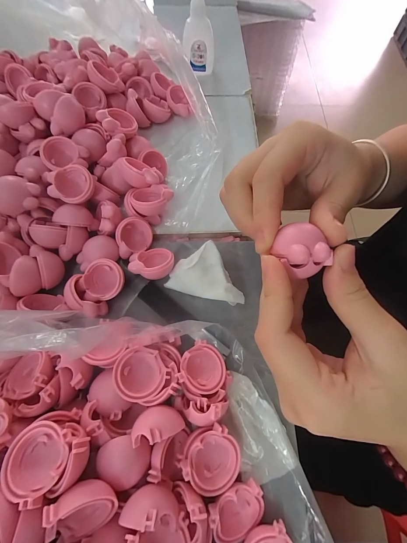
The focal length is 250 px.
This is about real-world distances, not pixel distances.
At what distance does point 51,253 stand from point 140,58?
236mm

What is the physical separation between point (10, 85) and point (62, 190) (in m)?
0.178

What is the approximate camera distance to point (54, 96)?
20.5 centimetres

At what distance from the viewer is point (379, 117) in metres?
1.708

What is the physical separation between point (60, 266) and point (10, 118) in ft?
0.433

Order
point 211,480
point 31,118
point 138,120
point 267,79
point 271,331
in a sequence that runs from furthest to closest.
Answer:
1. point 267,79
2. point 138,120
3. point 31,118
4. point 211,480
5. point 271,331

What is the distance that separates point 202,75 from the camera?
306mm

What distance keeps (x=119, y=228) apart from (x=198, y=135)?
0.140m

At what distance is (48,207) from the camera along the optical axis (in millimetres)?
195

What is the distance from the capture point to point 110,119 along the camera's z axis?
206 millimetres

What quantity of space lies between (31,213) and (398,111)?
2.329m

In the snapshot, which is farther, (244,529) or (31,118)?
(31,118)

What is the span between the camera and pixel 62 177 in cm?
18.9

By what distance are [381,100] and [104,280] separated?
2302 millimetres

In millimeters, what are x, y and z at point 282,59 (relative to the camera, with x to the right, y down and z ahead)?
(377, -1017, 1184)

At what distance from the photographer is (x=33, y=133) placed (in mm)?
208

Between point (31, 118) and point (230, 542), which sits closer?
point (230, 542)

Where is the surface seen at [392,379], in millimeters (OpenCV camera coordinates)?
(86, 49, 112)

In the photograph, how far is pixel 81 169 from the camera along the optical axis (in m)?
0.189

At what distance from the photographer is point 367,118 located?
1703mm

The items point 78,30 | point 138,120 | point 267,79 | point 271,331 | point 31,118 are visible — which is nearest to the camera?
point 271,331

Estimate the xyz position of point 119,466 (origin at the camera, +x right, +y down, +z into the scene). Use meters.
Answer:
(-0.044, 0.102, 0.129)
